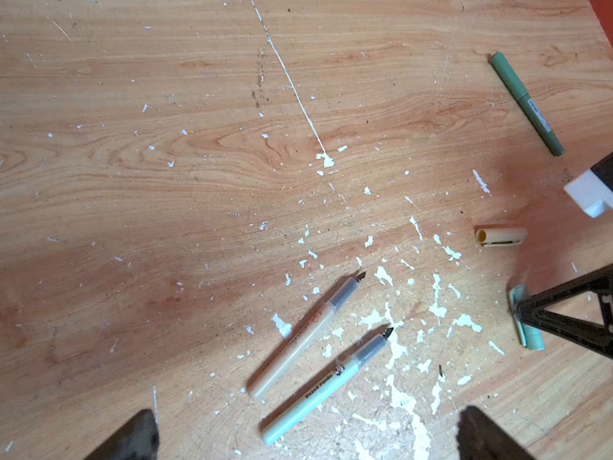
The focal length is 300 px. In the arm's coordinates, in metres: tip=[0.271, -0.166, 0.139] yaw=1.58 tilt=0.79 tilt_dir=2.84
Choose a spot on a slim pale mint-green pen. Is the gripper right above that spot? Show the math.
Slim pale mint-green pen: pixel (346, 369)
Spot straight below the gripper: (248, 381)
Offset right in the picture ≈ 0.071 m
Offset up in the picture ≈ 0.006 m
Picture right, in the arm's axes = (cos(yaw), sin(yaw)) = (cos(1.58), sin(1.58)) = (-0.009, 1.000)
Picture up, in the arm's axes = (-sin(yaw), cos(yaw)) = (-1.000, -0.009)
Move = offset right × picture right + offset up × picture up = 0.071 × (-0.009, 1.000) + 0.006 × (-1.000, -0.009) = (-0.007, 0.071) m
New position = tip + move = (0.271, -0.166) + (-0.007, 0.071) = (0.264, -0.095) m
Distance to move = √((-0.007)² + 0.071²) = 0.071 m
Lined up (within 0.02 m)? 0.071 ≥ 0.02, so no
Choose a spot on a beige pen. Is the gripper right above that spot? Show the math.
Beige pen: pixel (322, 315)
Spot straight below the gripper: (248, 381)
Offset right in the picture ≈ 0.052 m
Offset up in the picture ≈ 0.043 m
Picture right, in the arm's axes = (cos(yaw), sin(yaw)) = (cos(1.58), sin(1.58)) = (-0.009, 1.000)
Picture up, in the arm's axes = (-sin(yaw), cos(yaw)) = (-1.000, -0.009)
Move = offset right × picture right + offset up × picture up = 0.052 × (-0.009, 1.000) + 0.043 × (-1.000, -0.009) = (-0.043, 0.052) m
New position = tip + move = (0.271, -0.166) + (-0.043, 0.052) = (0.228, -0.114) m
Distance to move = √((-0.043)² + 0.052²) = 0.067 m
Lined up (within 0.02 m)? 0.067 ≥ 0.02, so no
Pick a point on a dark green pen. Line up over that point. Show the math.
Dark green pen: pixel (501, 66)
Spot straight below the gripper: (248, 381)
Offset right in the picture ≈ 0.289 m
Offset up in the picture ≈ 0.322 m
Picture right, in the arm's axes = (cos(yaw), sin(yaw)) = (cos(1.58), sin(1.58)) = (-0.009, 1.000)
Picture up, in the arm's axes = (-sin(yaw), cos(yaw)) = (-1.000, -0.009)
Move = offset right × picture right + offset up × picture up = 0.289 × (-0.009, 1.000) + 0.322 × (-1.000, -0.009) = (-0.325, 0.286) m
New position = tip + move = (0.271, -0.166) + (-0.325, 0.286) = (-0.054, 0.120) m
Distance to move = √((-0.325)² + 0.286²) = 0.433 m
Lined up before moving (within 0.02 m)? 0.433 ≥ 0.02, so no
